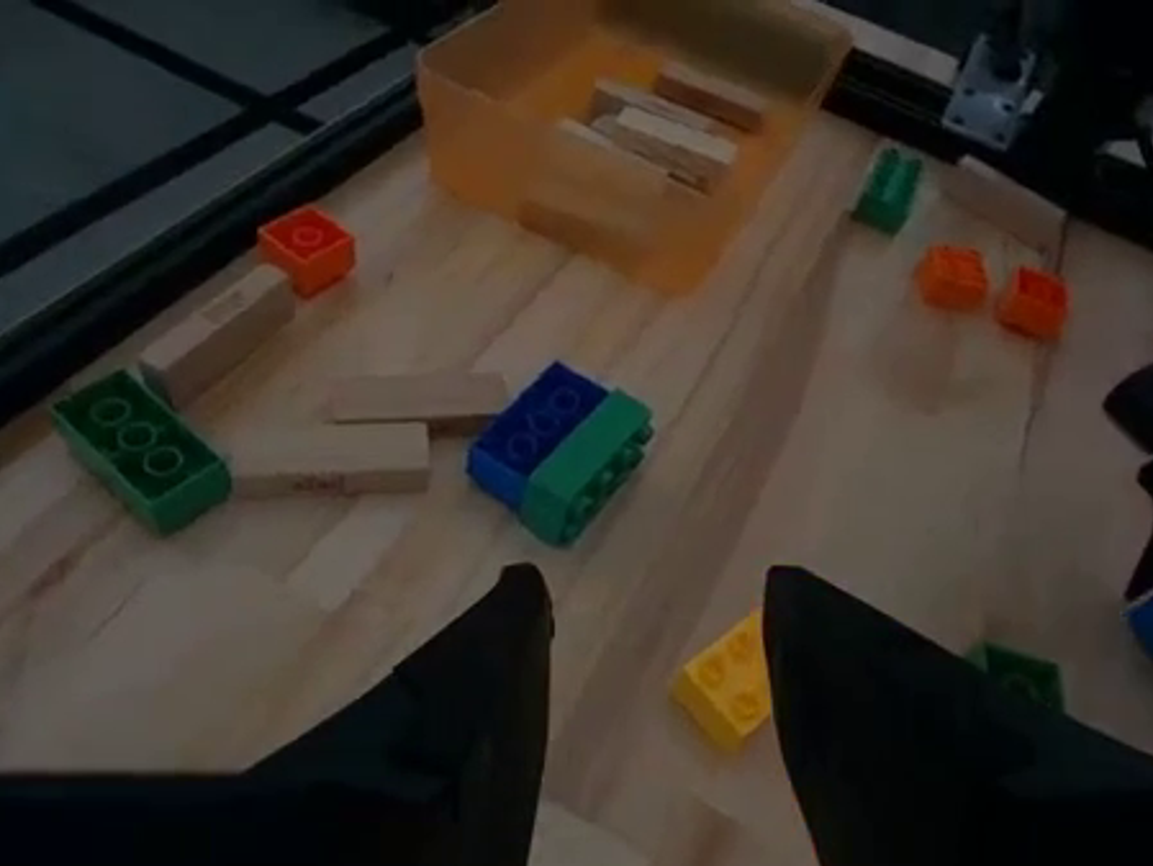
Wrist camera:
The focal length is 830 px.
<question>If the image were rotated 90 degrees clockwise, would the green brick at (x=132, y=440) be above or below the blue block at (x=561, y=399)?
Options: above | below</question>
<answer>above</answer>
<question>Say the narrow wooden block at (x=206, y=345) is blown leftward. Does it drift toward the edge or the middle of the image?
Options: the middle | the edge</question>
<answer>the edge</answer>
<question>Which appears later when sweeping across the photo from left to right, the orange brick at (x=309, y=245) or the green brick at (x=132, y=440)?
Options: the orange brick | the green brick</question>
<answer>the orange brick</answer>
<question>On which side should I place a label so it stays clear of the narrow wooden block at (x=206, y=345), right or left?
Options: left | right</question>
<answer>right</answer>
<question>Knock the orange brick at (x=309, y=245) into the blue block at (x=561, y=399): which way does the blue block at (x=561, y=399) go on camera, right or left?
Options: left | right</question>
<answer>right</answer>
